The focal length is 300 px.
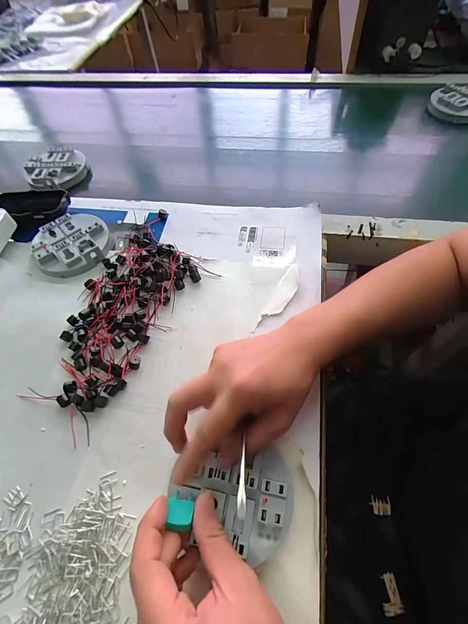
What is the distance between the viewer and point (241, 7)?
5.432 feet

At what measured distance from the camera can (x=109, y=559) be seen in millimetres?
242

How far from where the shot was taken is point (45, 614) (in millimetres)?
225

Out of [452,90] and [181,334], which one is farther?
[452,90]

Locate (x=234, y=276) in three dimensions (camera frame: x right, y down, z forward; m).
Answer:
(0.000, -0.046, 0.384)

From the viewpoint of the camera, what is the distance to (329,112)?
1.954 feet

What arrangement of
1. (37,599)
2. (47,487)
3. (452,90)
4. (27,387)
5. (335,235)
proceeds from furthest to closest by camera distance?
(452,90) > (335,235) > (27,387) > (47,487) > (37,599)

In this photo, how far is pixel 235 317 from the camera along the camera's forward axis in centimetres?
35.6

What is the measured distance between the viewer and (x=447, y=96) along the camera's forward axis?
559 millimetres

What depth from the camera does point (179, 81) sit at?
2.224 feet

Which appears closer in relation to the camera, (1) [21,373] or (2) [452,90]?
(1) [21,373]

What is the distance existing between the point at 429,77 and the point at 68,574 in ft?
3.196

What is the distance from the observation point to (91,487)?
0.886 feet

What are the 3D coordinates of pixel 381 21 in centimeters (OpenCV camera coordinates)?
(29.0, -57.1, 59.1)

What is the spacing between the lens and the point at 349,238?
41.3 centimetres

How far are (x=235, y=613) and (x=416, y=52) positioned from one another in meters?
0.954

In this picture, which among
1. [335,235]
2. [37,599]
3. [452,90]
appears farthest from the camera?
[452,90]

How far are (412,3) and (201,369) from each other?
80.1 centimetres

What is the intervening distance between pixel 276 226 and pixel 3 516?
1.397ft

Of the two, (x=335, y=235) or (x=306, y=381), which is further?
(x=335, y=235)

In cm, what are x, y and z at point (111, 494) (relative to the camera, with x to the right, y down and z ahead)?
(-10.8, 16.1, 26.7)

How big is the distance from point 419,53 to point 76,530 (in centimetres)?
98.8

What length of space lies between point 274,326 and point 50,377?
0.251m
